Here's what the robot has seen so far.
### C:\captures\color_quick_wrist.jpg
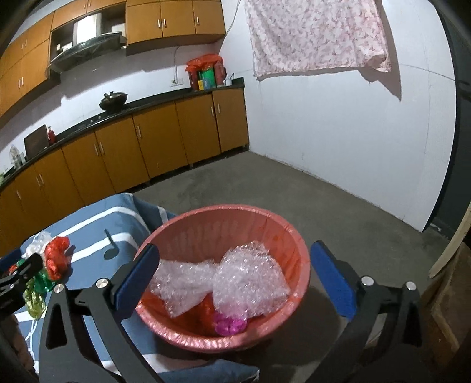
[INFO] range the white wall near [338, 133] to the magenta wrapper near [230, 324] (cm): 121.9
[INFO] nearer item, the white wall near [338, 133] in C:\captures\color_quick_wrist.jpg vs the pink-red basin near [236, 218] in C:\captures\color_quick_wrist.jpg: pink-red basin
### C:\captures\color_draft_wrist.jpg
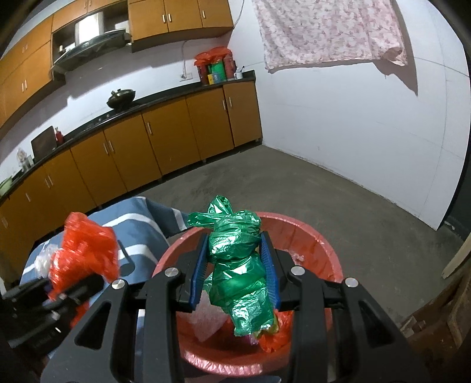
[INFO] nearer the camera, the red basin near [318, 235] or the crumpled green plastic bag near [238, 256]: crumpled green plastic bag
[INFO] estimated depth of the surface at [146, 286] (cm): 6.7
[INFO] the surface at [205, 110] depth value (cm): 154.5
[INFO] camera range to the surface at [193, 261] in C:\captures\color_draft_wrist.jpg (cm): 8.6
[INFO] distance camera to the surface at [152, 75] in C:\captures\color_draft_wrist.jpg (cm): 157.2
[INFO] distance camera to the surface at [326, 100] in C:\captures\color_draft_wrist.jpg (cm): 104.8
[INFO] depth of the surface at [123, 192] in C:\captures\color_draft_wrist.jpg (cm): 147.8
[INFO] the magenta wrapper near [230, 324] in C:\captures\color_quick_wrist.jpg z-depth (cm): 29.8
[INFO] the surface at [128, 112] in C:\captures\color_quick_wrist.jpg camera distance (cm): 125.2
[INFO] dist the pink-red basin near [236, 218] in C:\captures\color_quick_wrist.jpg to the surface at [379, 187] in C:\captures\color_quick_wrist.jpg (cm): 106.8
